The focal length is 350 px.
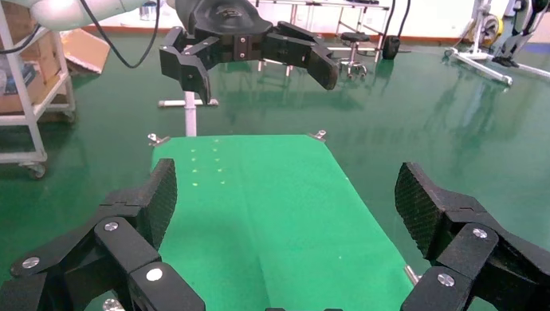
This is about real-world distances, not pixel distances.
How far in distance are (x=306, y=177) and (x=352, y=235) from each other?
10.39 inches

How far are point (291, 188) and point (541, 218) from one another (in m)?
2.08

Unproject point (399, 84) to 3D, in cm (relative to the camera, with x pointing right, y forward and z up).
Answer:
(145.8, 408.6, 82.7)

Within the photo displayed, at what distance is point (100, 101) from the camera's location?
10.131 feet

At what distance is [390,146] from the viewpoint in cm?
293.1

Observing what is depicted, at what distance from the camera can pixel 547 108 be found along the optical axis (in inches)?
146.93

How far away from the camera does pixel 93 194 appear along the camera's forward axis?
6.555 feet

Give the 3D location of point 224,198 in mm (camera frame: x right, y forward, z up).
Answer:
(-146, 998, -122)

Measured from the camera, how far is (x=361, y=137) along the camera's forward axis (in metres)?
3.03

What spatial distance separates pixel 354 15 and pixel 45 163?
13.747 feet

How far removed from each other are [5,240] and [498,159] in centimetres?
337.9

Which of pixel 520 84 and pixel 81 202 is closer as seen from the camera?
pixel 81 202

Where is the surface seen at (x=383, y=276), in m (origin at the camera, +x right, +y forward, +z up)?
(0.240, 0.776, -0.267)

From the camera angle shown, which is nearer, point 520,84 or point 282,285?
point 282,285

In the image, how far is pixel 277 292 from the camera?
2.420ft

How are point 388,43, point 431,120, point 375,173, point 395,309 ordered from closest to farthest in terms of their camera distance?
point 395,309
point 375,173
point 431,120
point 388,43

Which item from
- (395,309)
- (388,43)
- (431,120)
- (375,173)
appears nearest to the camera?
(395,309)

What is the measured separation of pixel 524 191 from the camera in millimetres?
2508

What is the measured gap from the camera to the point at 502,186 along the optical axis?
2.54m

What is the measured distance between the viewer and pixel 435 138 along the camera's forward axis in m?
3.09

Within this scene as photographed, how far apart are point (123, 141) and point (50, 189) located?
62.7 cm

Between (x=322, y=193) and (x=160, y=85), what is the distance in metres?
2.87

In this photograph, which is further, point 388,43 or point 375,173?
point 388,43
